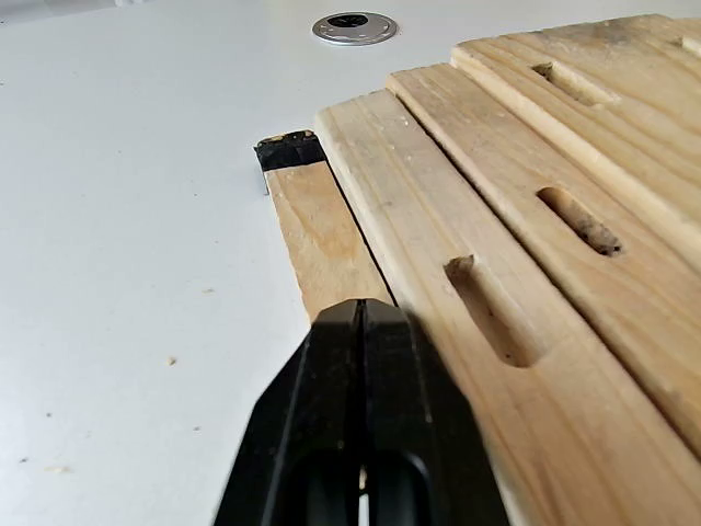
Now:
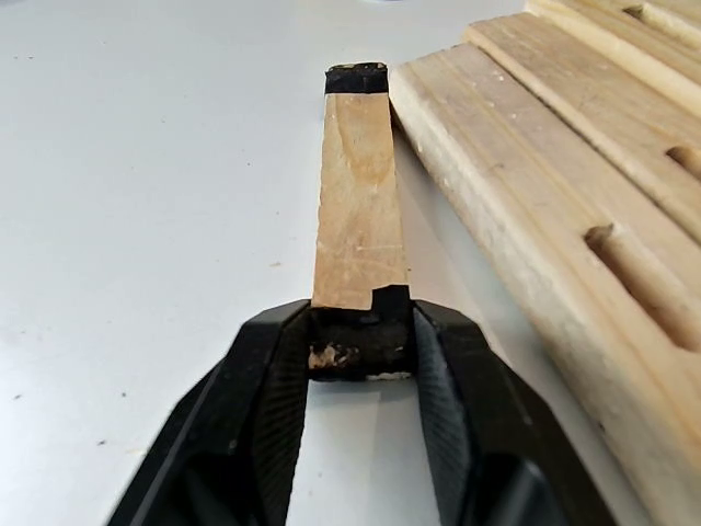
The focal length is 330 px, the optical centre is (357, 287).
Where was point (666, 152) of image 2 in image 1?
[536, 193]
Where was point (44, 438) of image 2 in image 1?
out of view
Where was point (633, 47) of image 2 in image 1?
[530, 101]
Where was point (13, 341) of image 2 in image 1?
out of view
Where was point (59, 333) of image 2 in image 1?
out of view
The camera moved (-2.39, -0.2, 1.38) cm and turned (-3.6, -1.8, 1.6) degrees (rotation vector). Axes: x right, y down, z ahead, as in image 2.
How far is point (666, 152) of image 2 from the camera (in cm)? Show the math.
Match in image 1: (536, 193)
Lens distortion: small
Corrected for the turn = (536, 193) rotated by (3.6, 1.8, -1.6) degrees = (550, 163)
Disparity in x = 550 − 666 = -116 px
Pixels from centre = 550 − 357 = 193 px
Depth = (focal length × move right − pixels from centre × move ahead) / disparity = (330 × (-2.39) − 193 × 1.38) / (-116) = (-788.7 − 266.34) / (-116) = -1055.04 / (-116) = 9.1 cm
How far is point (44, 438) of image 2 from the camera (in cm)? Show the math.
Match in image 1: out of view, so can't triangulate
Depth ≈ 8.3 cm
